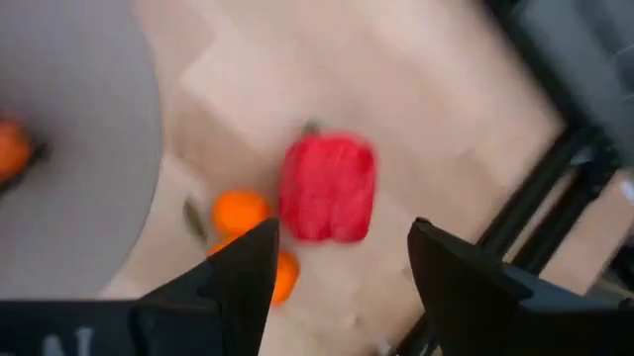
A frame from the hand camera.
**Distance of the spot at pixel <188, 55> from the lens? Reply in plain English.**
The spot at pixel <188, 55> sits 23cm from the camera.

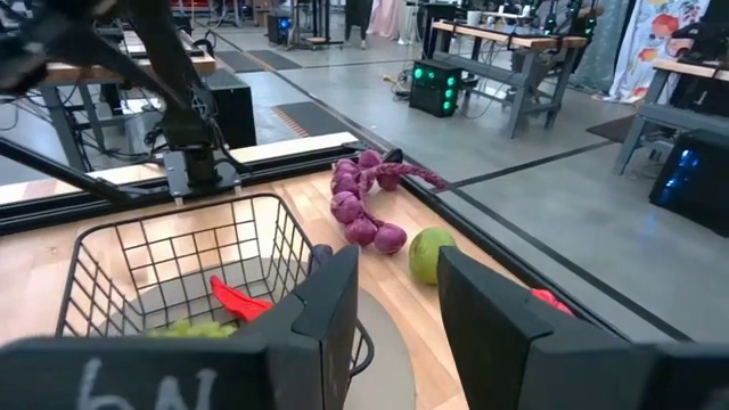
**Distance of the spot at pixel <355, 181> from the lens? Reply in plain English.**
The spot at pixel <355, 181> sits 66cm from the camera.

